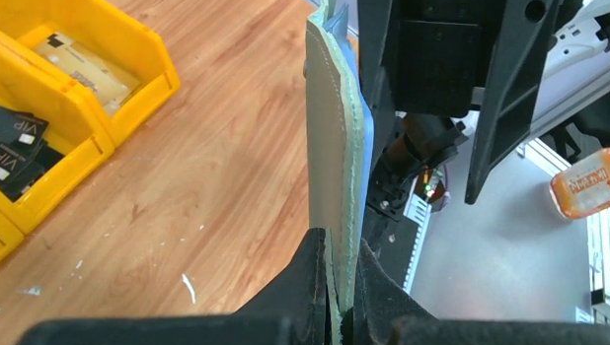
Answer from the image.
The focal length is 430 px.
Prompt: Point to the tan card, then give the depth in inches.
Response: (81, 56), 20.7 inches

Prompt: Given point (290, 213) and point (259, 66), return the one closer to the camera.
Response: Point (290, 213)

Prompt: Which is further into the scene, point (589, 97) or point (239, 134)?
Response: Point (589, 97)

